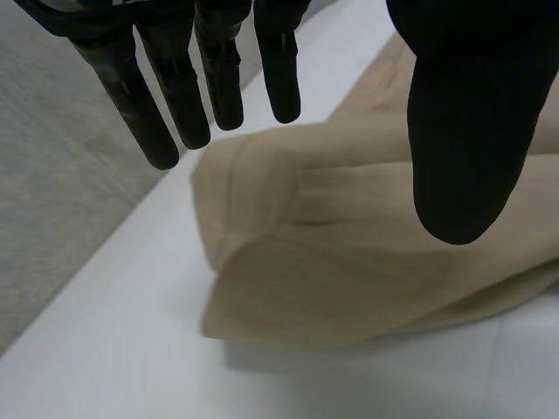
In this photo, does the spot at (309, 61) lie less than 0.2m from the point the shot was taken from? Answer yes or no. No
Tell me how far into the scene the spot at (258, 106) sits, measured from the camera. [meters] Around 0.572m
